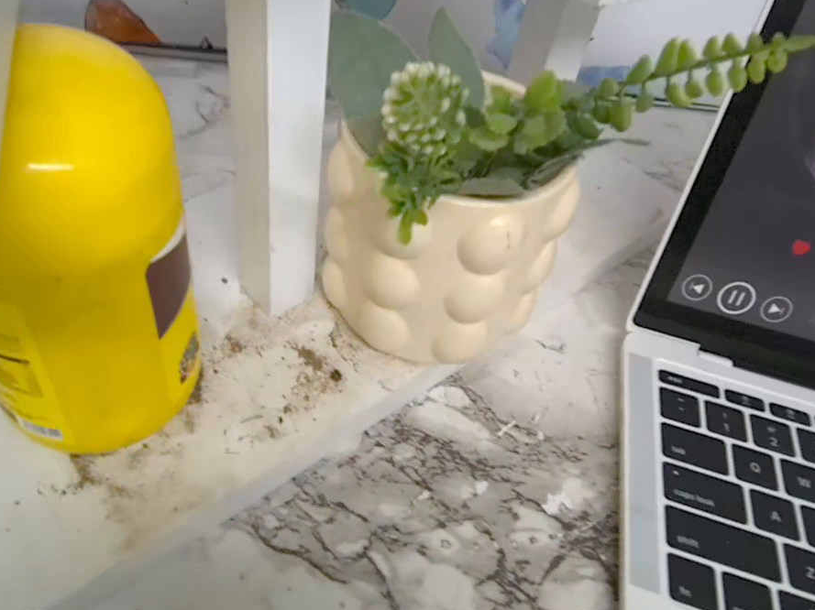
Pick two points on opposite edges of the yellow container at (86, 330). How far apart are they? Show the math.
True span: about 12.3 cm
Edge pixels: (63, 450), (133, 59)
Span in the image = sqrt((133 - 63)^2 + (450 - 59)^2) = 397 px
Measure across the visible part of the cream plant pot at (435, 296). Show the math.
True span: about 8.8 cm
Edge pixels: (324, 234), (549, 272)
Span in the image = sqrt((549 - 324)^2 + (272 - 234)^2) = 228 px
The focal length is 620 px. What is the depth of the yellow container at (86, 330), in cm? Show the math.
Distance from the camera = focal length * true span / span in the image = 620 * 12.3 / 397 = 19.2 cm
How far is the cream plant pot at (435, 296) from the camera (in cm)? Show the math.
Distance from the camera = focal length * true span / span in the image = 620 * 8.8 / 228 = 23.9 cm
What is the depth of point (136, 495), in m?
0.216
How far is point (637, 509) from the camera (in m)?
0.235
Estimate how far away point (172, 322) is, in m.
0.201
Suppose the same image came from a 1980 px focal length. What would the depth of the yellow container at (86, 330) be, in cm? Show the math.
Distance from the camera = focal length * true span / span in the image = 1980 * 12.3 / 397 = 61.3 cm
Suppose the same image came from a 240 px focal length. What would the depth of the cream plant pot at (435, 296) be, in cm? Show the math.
Distance from the camera = focal length * true span / span in the image = 240 * 8.8 / 228 = 9.3 cm
